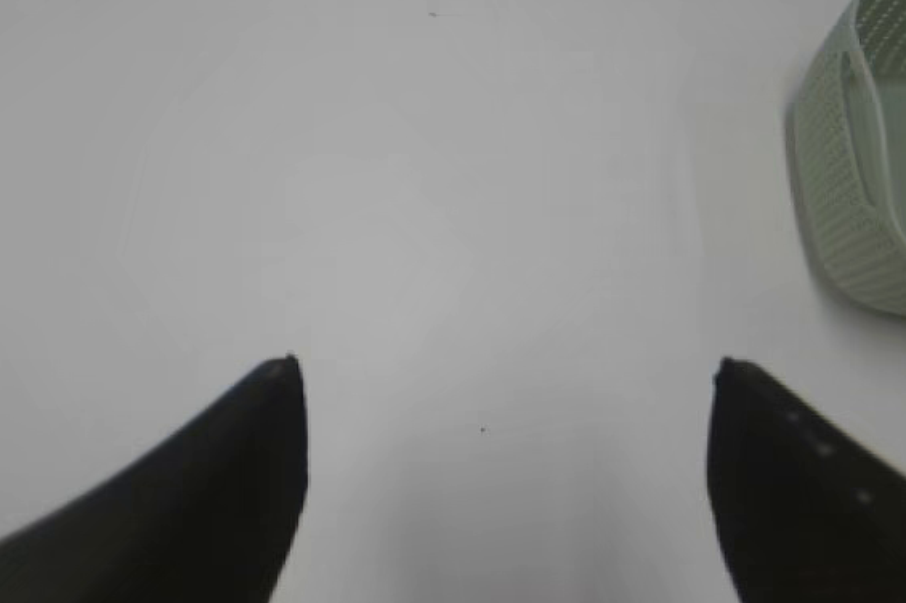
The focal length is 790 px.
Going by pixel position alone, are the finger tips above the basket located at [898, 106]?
No.
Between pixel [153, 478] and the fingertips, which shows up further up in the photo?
The fingertips.
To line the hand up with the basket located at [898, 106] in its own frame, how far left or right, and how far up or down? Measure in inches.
8.8 inches to the right, 1.4 inches down.
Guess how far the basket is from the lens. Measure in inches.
17.6 inches.
